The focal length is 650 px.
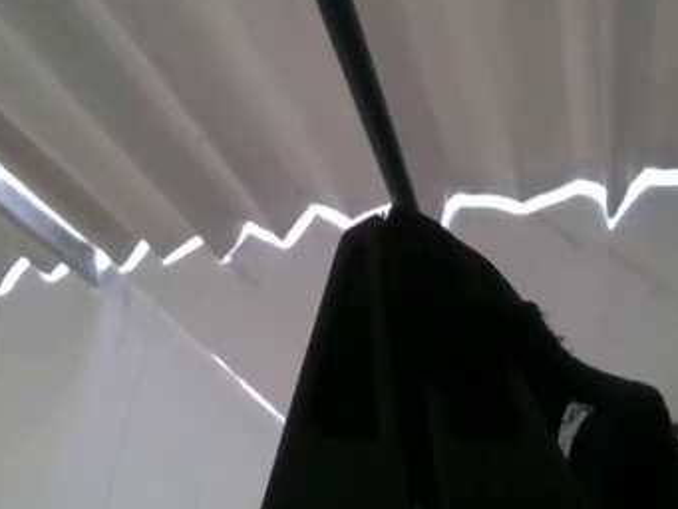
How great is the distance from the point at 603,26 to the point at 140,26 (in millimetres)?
766

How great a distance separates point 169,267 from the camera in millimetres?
1694

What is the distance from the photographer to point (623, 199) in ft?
4.452

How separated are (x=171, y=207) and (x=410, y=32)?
744 millimetres

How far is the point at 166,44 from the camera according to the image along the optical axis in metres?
1.135

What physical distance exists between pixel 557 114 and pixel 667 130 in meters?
0.213

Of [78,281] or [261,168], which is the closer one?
[261,168]

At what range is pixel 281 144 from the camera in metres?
1.362

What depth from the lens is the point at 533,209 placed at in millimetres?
1442

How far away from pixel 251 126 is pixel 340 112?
0.639 ft

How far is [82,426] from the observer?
152.9cm

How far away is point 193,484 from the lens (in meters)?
1.369

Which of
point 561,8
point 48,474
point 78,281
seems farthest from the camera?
point 78,281

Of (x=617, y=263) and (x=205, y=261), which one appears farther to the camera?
(x=205, y=261)

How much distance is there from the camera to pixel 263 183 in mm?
1473

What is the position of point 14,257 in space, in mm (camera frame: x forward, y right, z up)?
(1791, -909, -9)

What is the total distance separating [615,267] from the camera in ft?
4.335

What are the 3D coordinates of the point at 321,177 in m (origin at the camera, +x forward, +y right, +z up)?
(1.440, -0.042, 0.169)

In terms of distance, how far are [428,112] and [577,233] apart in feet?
1.407

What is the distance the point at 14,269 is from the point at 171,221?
58.4 cm

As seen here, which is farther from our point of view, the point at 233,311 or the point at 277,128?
the point at 233,311

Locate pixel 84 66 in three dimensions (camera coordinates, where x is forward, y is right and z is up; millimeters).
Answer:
(1187, -473, 348)

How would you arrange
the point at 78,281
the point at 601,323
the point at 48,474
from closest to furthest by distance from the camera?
the point at 601,323 < the point at 48,474 < the point at 78,281
